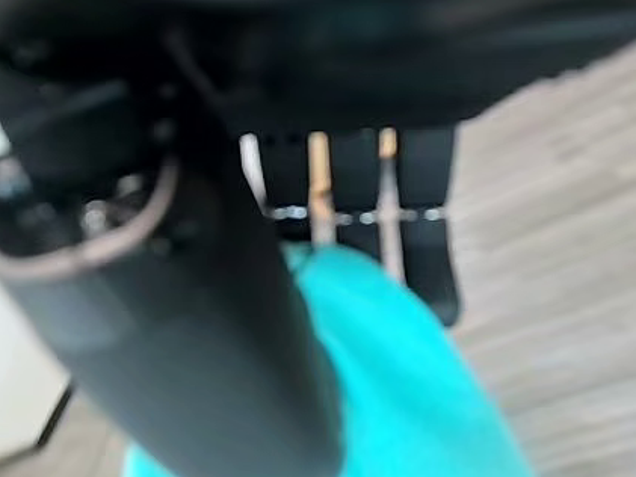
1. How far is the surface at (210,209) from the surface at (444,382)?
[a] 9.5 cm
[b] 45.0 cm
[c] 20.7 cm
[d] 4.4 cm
a
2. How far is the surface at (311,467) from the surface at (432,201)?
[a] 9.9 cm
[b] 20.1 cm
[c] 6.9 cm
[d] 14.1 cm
a
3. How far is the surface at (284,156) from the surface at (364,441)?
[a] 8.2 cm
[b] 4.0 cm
a
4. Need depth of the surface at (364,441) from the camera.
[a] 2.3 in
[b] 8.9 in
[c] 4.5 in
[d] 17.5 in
c
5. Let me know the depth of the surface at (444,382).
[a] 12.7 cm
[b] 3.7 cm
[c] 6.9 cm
a
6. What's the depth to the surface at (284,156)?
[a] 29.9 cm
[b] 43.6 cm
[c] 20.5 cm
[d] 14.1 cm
d
